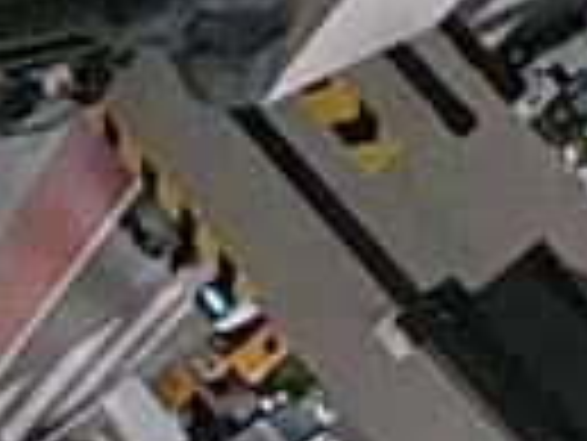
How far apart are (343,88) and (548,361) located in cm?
110.9

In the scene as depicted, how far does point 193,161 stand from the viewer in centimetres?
292.0

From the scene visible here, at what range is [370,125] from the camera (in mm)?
2651

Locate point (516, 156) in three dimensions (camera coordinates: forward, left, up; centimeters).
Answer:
(298.0, -65.0, 18.1)

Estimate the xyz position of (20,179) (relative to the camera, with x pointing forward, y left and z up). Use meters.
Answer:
(3.414, 0.953, 0.140)

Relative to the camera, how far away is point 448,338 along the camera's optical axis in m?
1.784

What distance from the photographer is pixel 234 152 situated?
9.423 feet

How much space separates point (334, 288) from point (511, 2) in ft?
18.467

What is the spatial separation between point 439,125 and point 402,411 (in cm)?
82.1

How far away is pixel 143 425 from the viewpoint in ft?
33.134

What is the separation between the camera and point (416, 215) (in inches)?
105.66

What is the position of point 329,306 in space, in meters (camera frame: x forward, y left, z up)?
(2.840, -0.100, -0.252)

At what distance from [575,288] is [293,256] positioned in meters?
1.171

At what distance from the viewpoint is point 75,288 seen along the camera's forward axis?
17.026 feet

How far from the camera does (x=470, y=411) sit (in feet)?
9.015

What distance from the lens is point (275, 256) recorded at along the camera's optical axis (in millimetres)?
2874
